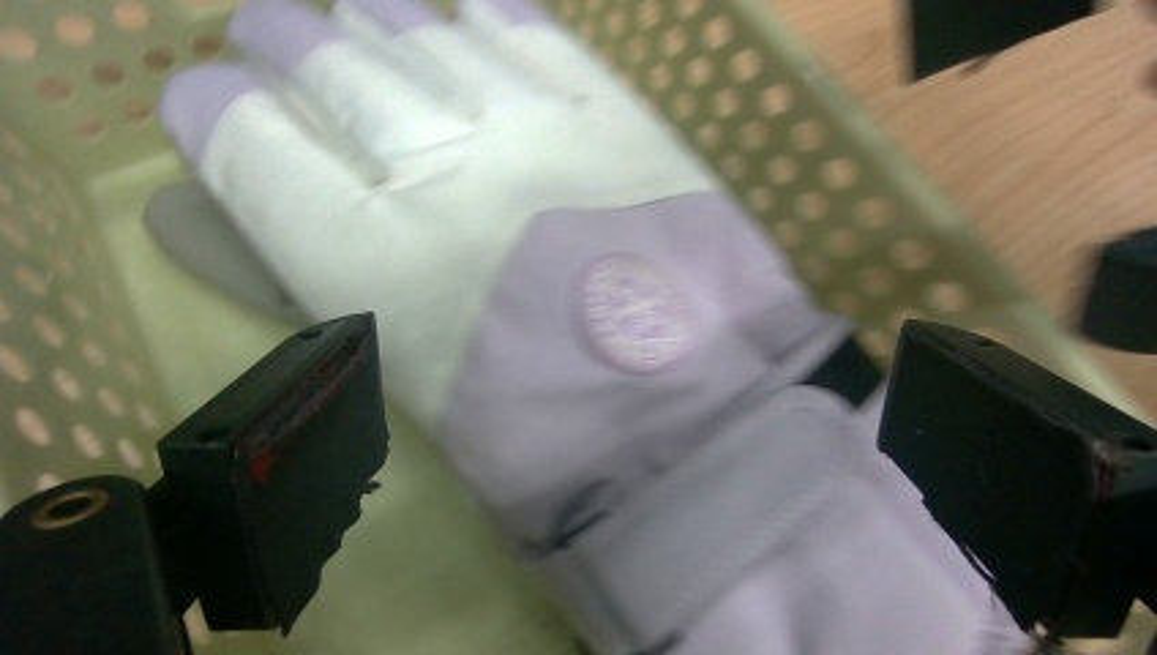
width of the round lilac badge in scene = 3cm
